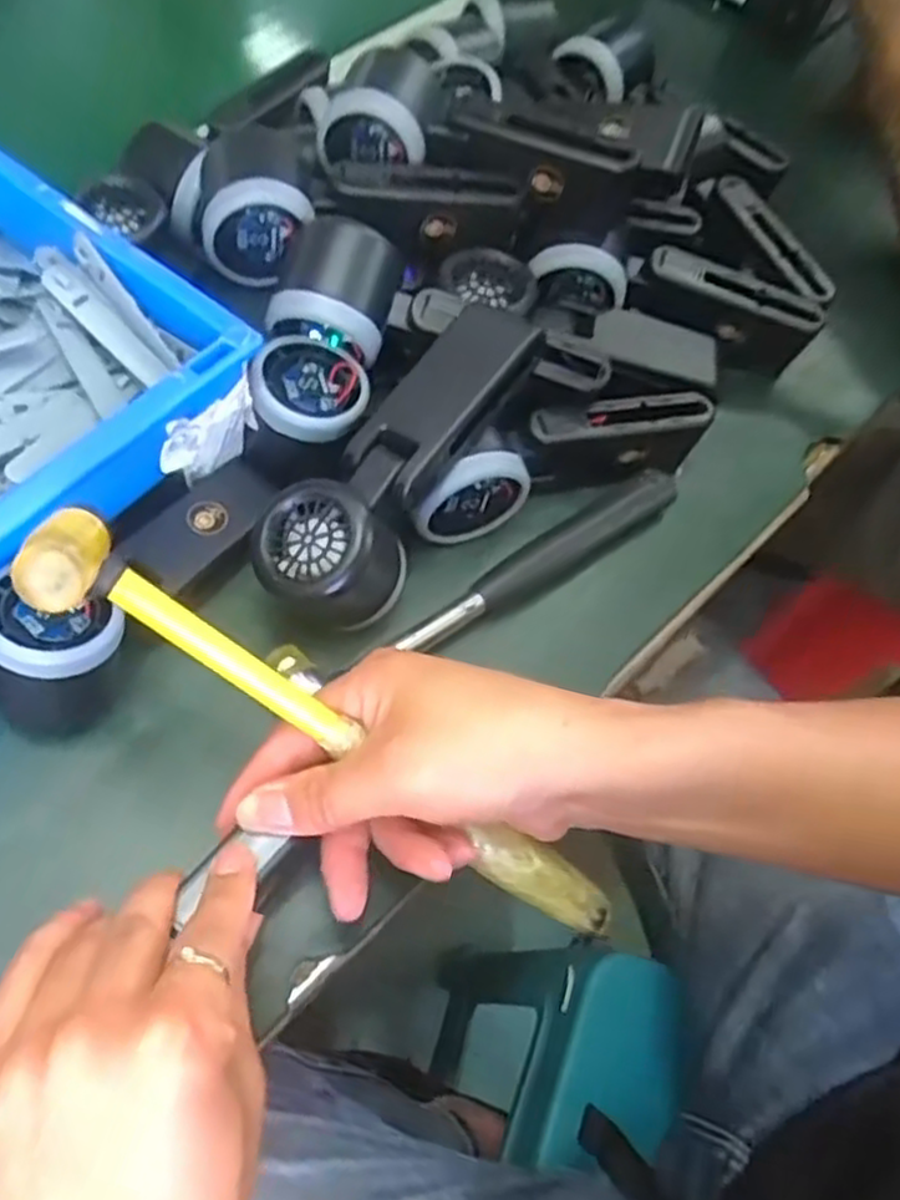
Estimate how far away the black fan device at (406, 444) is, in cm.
40.2
